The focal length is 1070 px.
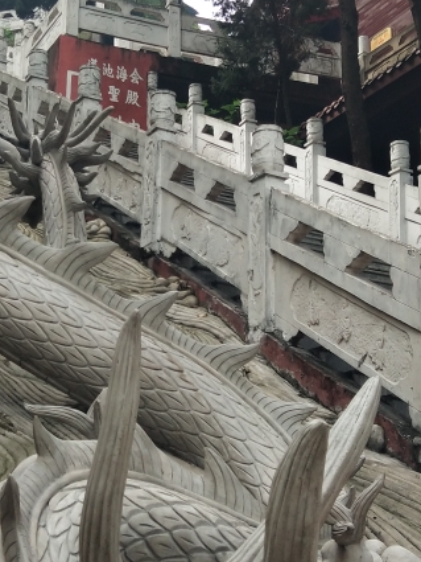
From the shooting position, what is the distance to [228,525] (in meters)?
3.41

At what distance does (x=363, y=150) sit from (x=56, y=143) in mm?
6608

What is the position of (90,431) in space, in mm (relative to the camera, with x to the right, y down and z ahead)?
(-447, 558, 3966)

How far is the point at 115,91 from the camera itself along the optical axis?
17869 mm

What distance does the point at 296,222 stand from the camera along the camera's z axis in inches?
274

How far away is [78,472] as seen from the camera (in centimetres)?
354

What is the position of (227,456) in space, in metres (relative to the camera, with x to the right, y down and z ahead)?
(0.06, 0.68, 4.16)

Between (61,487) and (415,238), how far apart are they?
5940mm

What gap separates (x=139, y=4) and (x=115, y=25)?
40.7 inches

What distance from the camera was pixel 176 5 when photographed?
1947 centimetres

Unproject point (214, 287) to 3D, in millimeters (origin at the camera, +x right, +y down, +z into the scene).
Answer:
(26, 47, 7919)

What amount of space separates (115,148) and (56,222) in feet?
11.4

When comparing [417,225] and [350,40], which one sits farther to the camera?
[350,40]

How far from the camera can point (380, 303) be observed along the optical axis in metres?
6.09

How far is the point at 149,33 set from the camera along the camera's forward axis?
18.9 meters

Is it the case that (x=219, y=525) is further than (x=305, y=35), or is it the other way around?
(x=305, y=35)

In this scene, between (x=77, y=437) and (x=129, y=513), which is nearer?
(x=129, y=513)

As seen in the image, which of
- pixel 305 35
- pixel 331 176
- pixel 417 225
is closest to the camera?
pixel 417 225

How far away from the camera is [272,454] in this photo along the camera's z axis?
4206 millimetres

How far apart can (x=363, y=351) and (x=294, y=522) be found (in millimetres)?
4377

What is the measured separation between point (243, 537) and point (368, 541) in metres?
1.05

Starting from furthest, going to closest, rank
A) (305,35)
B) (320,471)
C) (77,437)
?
(305,35)
(77,437)
(320,471)

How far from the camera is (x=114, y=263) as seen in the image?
27.3ft
